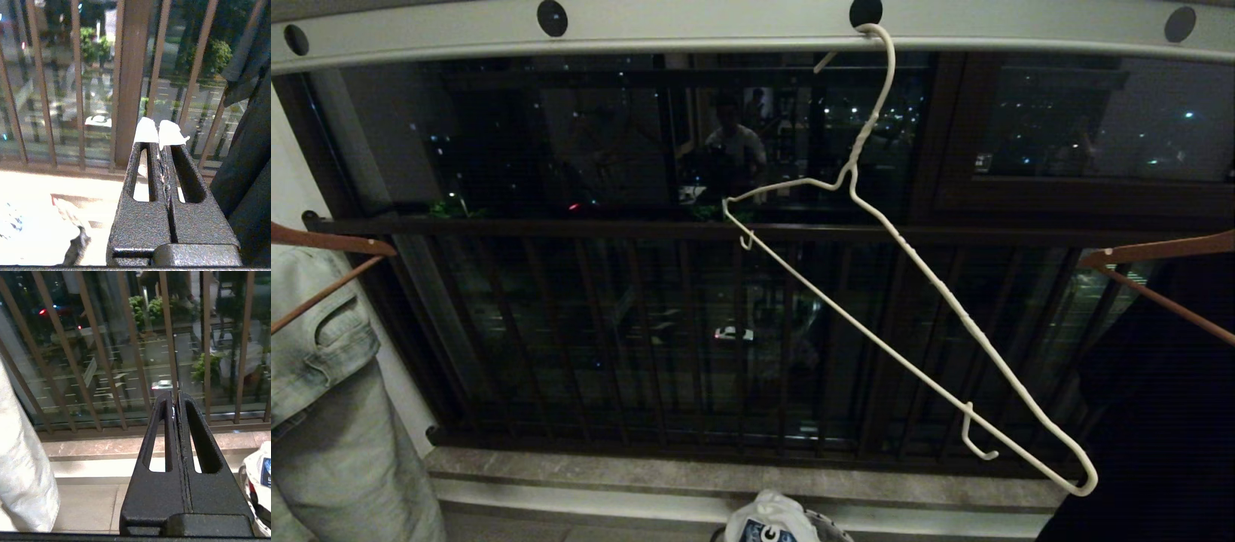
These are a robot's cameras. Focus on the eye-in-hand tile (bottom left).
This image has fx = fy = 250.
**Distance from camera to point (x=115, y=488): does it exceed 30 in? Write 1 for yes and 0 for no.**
1

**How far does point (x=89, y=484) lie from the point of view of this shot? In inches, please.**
49.6

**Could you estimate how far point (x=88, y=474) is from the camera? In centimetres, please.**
122.0

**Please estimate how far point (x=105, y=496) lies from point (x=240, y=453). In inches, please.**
26.2

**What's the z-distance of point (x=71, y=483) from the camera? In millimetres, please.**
1283

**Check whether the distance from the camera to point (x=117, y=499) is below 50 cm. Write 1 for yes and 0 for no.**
0

